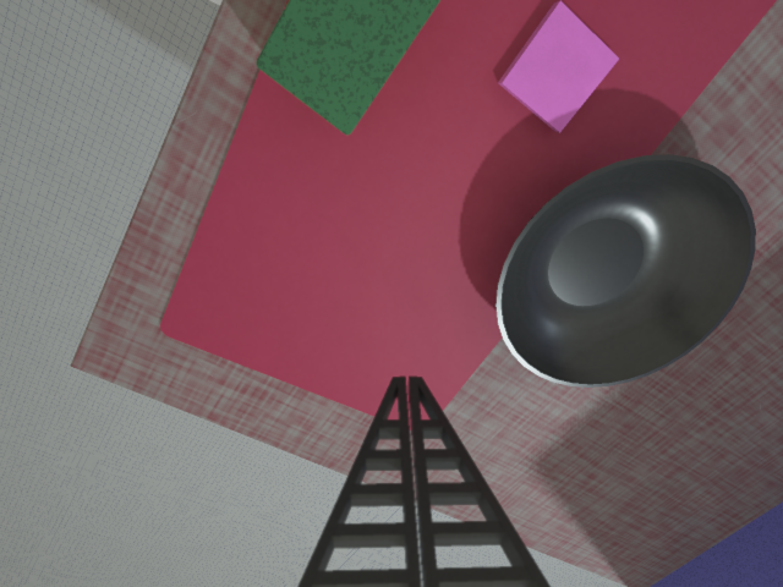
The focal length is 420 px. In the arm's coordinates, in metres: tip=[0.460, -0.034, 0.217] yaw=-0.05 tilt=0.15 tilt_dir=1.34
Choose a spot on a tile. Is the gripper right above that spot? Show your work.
Tile: at (558, 67)
Spot straight below the gripper: (383, 217)
Offset right in the picture ~ 0.101 m
Offset up in the picture ~ 0.092 m
Picture right, in the arm's axes = (cos(yaw), sin(yaw)) = (cos(-0.05), sin(-0.05)) = (0.999, -0.050)
Picture up, in the arm's axes = (-sin(yaw), cos(yaw)) = (0.050, 0.999)
Move = offset right * picture right + offset up * picture up = 0.101 * (0.999, -0.050) + 0.092 * (0.050, 0.999) = (0.105, 0.087) m
New position = tip + move = (0.460, -0.034) + (0.105, 0.087) = (0.565, 0.053) m
Length of the move = sqrt(0.105**2 + 0.087**2) = 0.136 m
Lined up (within 0.02 m)? 0.136 >= 0.02, so no
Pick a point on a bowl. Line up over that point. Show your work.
Bowl: at (625, 270)
Spot straight below the gripper: (383, 217)
Offset right in the picture ~ 0.181 m
Offset up in the picture ~ -0.040 m
Picture right, in the arm's axes = (cos(yaw), sin(yaw)) = (cos(-0.05), sin(-0.05)) = (0.999, -0.050)
Picture up, in the arm's axes = (-sin(yaw), cos(yaw)) = (0.050, 0.999)
Move = offset right * picture right + offset up * picture up = 0.181 * (0.999, -0.050) + (-0.040) * (0.050, 0.999) = (0.179, -0.049) m
New position = tip + move = (0.460, -0.034) + (0.179, -0.049) = (0.639, -0.083) m
Length of the move = sqrt(0.179**2 + (-0.049)**2) = 0.186 m
Lined up before the move (within 0.02 m)? 0.186 >= 0.02, so no
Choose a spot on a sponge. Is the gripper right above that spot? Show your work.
Sponge: at (340, 51)
Spot straight below the gripper: (383, 217)
Offset right in the picture ~ -0.024 m
Offset up in the picture ~ 0.096 m
Picture right, in the arm's axes = (cos(yaw), sin(yaw)) = (cos(-0.05), sin(-0.05)) = (0.999, -0.050)
Picture up, in the arm's axes = (-sin(yaw), cos(yaw)) = (0.050, 0.999)
Move = offset right * picture right + offset up * picture up = -0.024 * (0.999, -0.050) + 0.096 * (0.050, 0.999) = (-0.019, 0.097) m
New position = tip + move = (0.460, -0.034) + (-0.019, 0.097) = (0.441, 0.063) m
Length of the move = sqrt((-0.019)**2 + 0.097**2) = 0.099 m
Lined up (within 0.02 m)? 0.099 >= 0.02, so no
